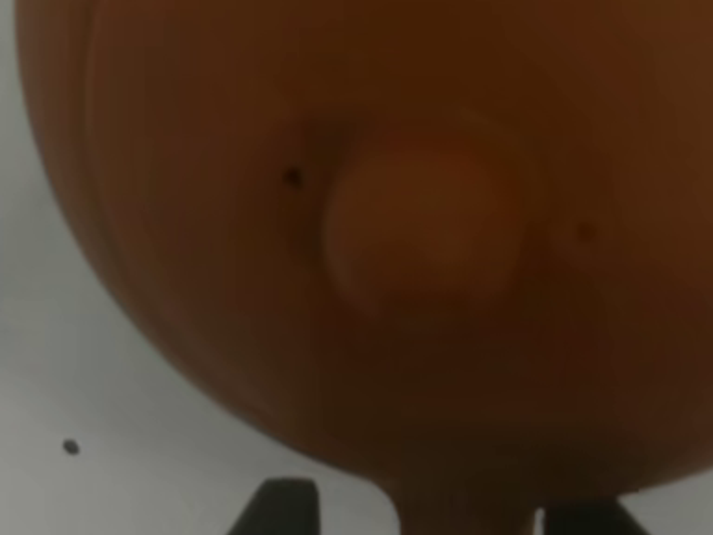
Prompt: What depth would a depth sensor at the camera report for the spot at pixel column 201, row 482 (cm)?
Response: 16.7 cm

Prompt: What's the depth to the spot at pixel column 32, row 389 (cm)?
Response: 16.6 cm

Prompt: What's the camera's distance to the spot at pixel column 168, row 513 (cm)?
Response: 17.0 cm

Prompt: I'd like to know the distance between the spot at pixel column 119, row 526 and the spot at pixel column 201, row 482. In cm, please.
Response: 1.7 cm

